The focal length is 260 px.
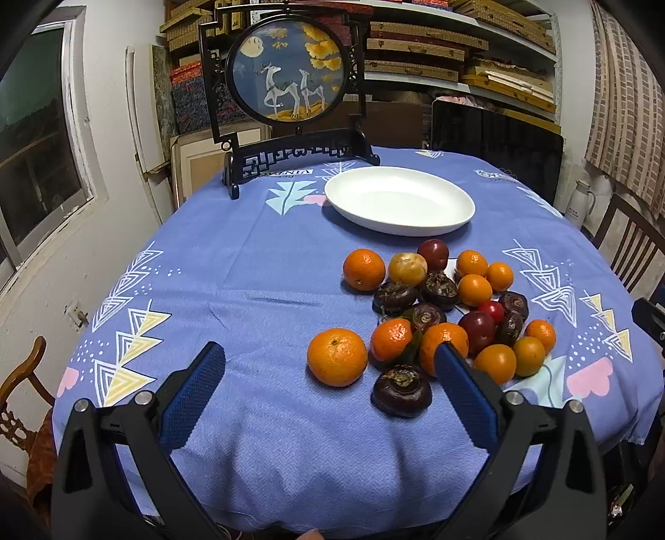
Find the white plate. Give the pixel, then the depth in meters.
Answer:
(399, 204), 0.429 meters

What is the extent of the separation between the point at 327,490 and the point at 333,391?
0.271 ft

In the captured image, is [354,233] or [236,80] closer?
[354,233]

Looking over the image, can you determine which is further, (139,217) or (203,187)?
(139,217)

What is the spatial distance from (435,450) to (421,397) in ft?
0.141

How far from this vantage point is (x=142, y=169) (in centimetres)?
107.9

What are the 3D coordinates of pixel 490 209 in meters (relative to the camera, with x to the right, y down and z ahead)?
(0.323, -0.127, 0.426)

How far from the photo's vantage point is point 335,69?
0.492 metres

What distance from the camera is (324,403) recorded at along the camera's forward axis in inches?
6.99

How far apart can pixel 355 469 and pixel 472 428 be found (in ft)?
0.338

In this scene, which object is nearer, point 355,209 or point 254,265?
point 254,265

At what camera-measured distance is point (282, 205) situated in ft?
1.464

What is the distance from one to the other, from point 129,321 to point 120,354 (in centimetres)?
5.0

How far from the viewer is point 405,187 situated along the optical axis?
1.567 feet

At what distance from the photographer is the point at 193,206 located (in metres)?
0.482

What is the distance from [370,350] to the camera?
0.709ft

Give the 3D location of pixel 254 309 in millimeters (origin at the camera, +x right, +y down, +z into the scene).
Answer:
(-79, 37, 259)

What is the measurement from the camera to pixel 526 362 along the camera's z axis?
0.519 ft
